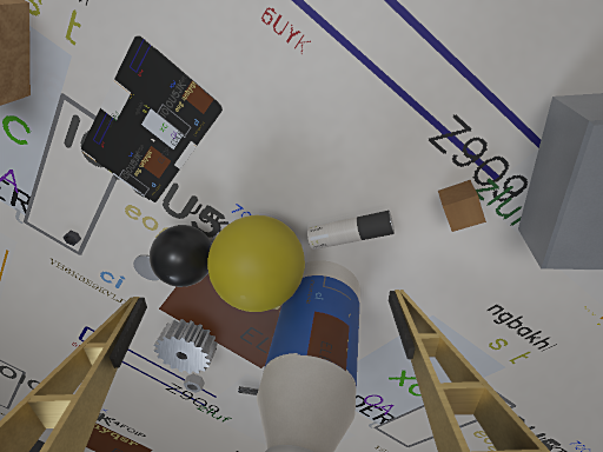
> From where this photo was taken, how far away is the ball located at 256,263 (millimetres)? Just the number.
187
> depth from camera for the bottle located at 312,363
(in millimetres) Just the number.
178
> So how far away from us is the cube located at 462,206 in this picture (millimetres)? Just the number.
186
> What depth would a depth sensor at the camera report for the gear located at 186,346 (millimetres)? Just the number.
293
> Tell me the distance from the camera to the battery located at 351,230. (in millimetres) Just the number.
210
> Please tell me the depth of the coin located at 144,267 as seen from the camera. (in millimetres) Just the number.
272
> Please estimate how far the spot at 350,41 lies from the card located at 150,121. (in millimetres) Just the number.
118
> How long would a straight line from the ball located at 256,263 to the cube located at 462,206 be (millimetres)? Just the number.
110
